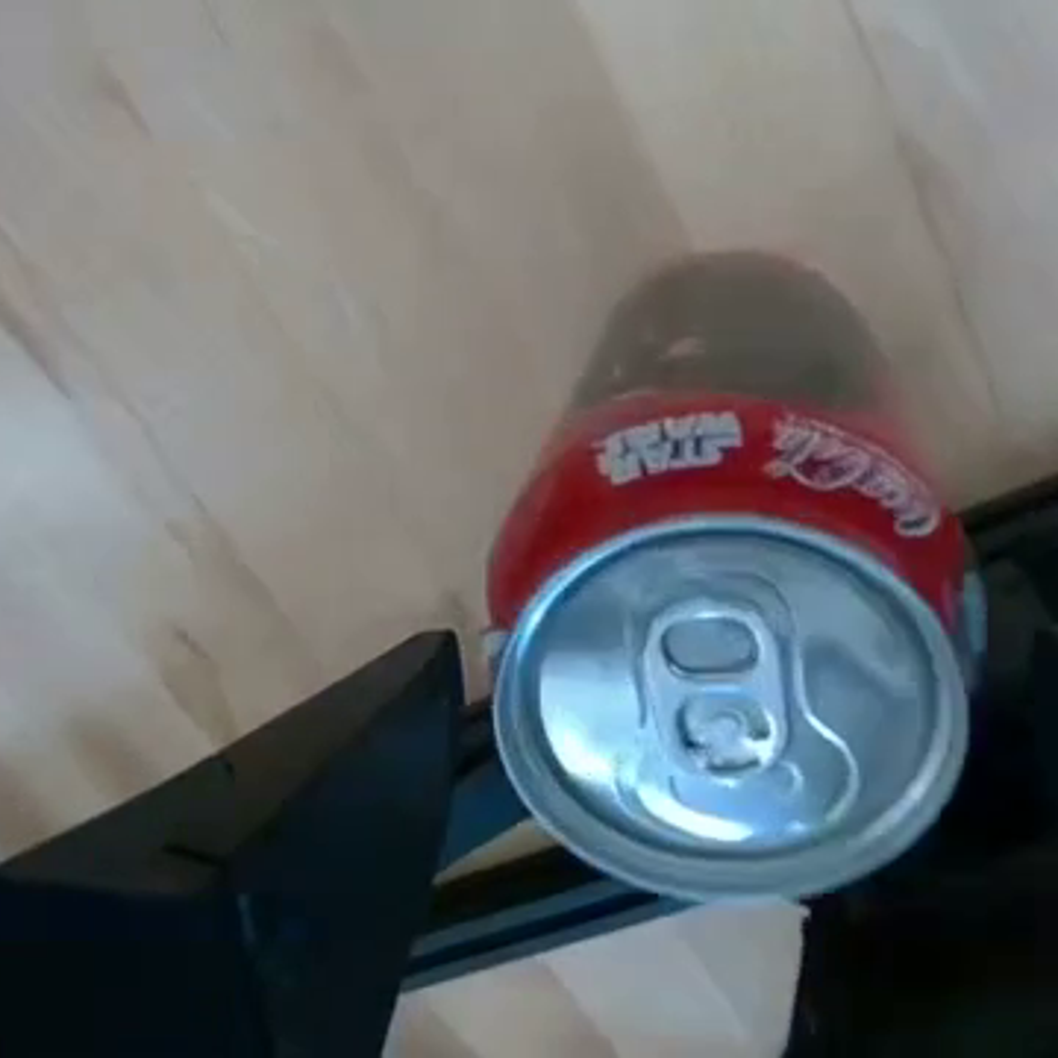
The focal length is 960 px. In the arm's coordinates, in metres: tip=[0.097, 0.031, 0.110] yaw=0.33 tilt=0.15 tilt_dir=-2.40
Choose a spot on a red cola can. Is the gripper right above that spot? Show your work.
Red cola can: at (730, 692)
Going straight down, the gripper lands at: (748, 691)
Gap right in the image ~ -0.002 m
Gap up in the image ~ 0.002 m
Image right, in the arm's axes = (cos(yaw), sin(yaw)) = (cos(0.33), sin(0.33)) = (0.946, 0.324)
Image up, in the arm's axes = (-sin(yaw), cos(yaw)) = (-0.324, 0.946)
Move = gap right * image right + gap up * image up = -0.002 * (0.946, 0.324) + 0.002 * (-0.324, 0.946) = (-0.003, 0.001) m
Goal = tip + move = (0.097, 0.031) + (-0.003, 0.001) = (0.094, 0.032) m
Distance to move = sqrt((-0.003)**2 + 0.001**2) = 0.003 m
Lined up (within 0.02 m)? 0.003 < 0.02, so yes
